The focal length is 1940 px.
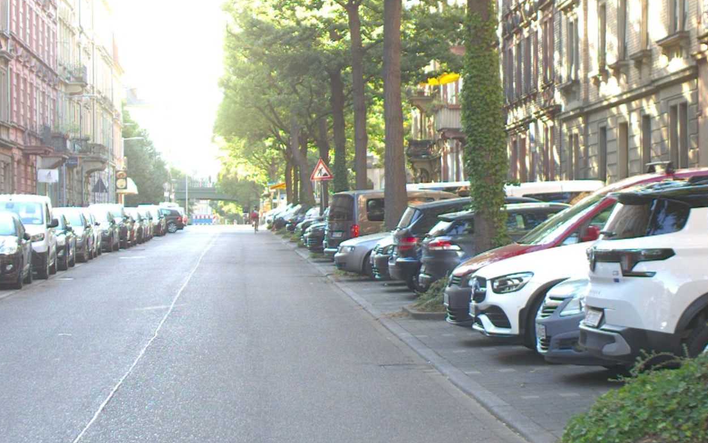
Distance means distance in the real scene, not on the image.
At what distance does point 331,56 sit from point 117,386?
153 feet

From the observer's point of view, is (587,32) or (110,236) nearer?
(110,236)

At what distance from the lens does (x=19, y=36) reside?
7873 centimetres

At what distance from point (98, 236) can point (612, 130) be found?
1536 centimetres

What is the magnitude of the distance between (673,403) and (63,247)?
30.9 m

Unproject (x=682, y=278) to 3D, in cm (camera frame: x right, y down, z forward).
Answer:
(229, 40, 1357)

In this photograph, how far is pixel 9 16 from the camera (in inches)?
2977

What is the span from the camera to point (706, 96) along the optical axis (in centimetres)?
4428

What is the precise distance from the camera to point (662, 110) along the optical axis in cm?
4969

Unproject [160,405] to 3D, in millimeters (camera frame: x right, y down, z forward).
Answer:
(-1505, 1422, 15034)

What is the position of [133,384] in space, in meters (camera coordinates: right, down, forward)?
(-1.91, 1.41, 16.74)

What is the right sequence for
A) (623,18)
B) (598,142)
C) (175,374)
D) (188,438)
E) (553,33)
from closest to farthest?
(188,438)
(175,374)
(623,18)
(598,142)
(553,33)

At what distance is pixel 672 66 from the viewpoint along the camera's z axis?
48.2 meters

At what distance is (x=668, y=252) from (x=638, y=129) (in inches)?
1577

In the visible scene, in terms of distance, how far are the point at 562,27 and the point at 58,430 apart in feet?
175

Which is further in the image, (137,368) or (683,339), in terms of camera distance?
(137,368)

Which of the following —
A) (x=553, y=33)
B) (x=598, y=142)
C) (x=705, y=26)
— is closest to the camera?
(x=705, y=26)

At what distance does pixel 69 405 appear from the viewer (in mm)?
15115

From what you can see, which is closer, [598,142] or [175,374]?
[175,374]

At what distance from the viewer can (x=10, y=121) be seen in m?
75.4

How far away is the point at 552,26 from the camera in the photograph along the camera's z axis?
67972 millimetres

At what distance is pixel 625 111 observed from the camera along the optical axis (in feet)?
179

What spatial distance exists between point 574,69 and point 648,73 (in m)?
11.5
